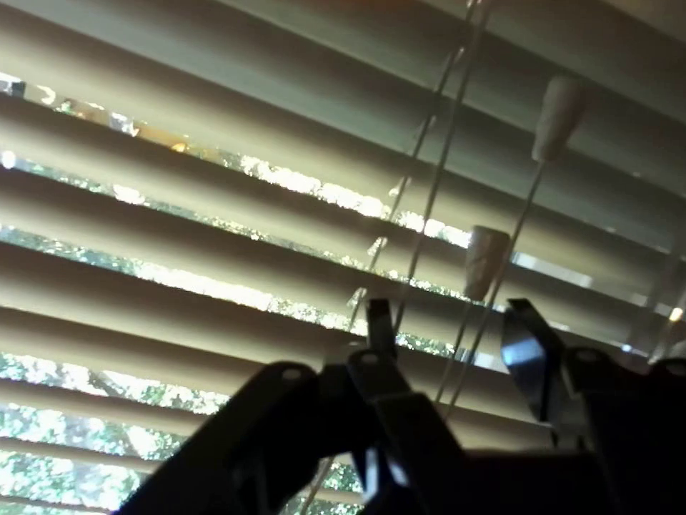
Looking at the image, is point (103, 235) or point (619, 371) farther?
point (103, 235)

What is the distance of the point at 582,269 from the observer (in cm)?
18.2

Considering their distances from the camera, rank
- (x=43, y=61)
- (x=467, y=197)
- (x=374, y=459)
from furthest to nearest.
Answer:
1. (x=467, y=197)
2. (x=43, y=61)
3. (x=374, y=459)

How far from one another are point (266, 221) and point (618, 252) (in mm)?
122

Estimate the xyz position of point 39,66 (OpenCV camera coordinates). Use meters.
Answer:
(-0.076, -0.048, 0.134)

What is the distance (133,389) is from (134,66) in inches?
3.91

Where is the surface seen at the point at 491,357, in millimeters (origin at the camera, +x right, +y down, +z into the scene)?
(54, 36, 187)

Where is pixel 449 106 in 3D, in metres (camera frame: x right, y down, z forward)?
(0.031, -0.044, 0.154)

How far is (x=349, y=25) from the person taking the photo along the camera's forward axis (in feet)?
0.47

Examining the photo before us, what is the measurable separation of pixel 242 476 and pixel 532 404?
8.6cm

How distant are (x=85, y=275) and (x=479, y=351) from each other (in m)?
0.13

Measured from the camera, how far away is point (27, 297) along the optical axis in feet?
0.49

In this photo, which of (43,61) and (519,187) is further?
(519,187)

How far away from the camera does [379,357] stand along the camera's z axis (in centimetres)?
12.6

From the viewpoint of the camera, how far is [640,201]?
17.5cm

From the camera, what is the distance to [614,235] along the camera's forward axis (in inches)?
7.04

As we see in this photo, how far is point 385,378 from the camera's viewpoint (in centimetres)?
11.7

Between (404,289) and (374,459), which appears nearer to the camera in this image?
(374,459)

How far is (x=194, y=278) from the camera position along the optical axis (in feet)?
0.53

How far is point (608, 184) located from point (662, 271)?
0.04m

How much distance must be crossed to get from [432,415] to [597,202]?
11.3 centimetres

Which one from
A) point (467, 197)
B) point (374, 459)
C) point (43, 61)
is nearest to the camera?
point (374, 459)

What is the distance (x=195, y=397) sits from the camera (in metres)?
0.17
